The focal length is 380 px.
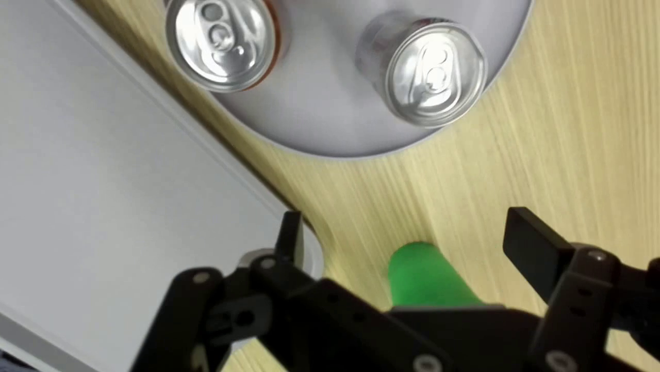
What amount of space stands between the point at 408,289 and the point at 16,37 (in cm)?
35.0

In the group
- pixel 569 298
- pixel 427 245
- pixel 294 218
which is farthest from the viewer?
pixel 427 245

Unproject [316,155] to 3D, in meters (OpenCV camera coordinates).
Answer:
(-0.014, -0.021, 0.307)

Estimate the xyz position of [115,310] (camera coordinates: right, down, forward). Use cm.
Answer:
(-21.5, 12.7, 37.2)

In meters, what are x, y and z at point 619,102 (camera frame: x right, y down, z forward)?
(0.247, -0.069, 0.325)

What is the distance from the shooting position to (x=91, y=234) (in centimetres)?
33.8

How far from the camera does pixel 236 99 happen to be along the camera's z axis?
294 mm

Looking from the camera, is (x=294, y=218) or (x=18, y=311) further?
(x=18, y=311)

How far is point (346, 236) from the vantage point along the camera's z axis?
36.0 centimetres

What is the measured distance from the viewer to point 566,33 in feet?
0.98

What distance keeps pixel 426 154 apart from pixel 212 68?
20.5 cm

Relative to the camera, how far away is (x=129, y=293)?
0.36m

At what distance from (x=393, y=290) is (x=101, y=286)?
27.6 centimetres

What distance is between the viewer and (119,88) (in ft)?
0.95

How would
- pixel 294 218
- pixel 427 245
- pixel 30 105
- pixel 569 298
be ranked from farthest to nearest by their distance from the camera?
pixel 427 245 → pixel 30 105 → pixel 294 218 → pixel 569 298

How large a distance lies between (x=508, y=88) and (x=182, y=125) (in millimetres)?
269

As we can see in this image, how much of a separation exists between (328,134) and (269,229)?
106 mm

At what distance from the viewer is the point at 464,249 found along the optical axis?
37.6 centimetres

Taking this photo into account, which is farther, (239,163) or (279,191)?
(279,191)

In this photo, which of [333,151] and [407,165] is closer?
[333,151]

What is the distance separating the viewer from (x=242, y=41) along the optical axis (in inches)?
7.33

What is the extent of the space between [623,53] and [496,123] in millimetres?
112

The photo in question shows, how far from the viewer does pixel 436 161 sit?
1.101ft
